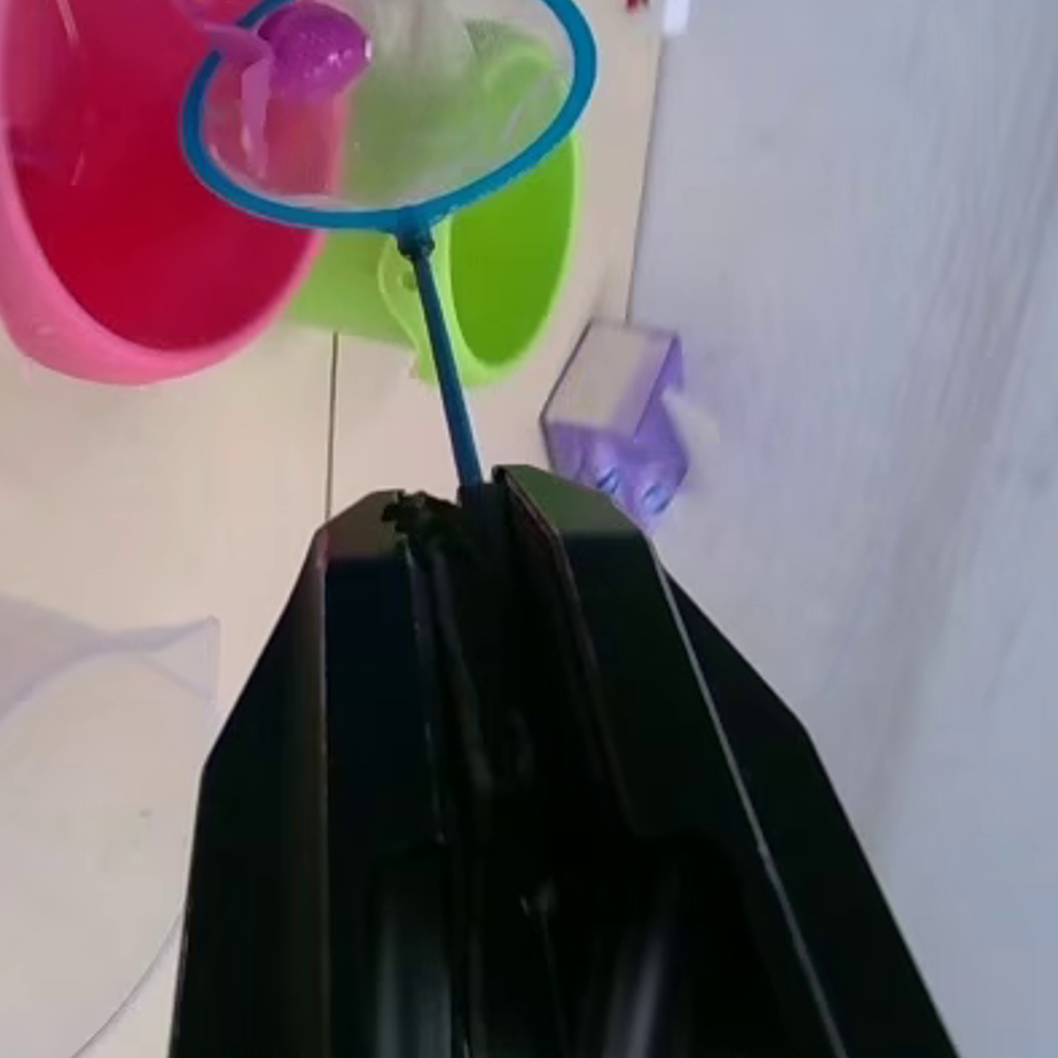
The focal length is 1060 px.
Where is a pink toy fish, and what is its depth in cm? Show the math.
Pixel: (307, 49)
Edge pixels: (241, 80), (362, 27)
Size in pixels = sqrt((362 - 241)^2 + (80 - 27)^2) = 132 px
Physical size ≈ 2.5 cm
Distance from the camera = focal length * physical size / size in pixels = 1060 * 2.5 / 132 = 20.1 cm
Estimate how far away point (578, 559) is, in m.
0.070
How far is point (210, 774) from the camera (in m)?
0.065
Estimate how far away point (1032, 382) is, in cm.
67.0
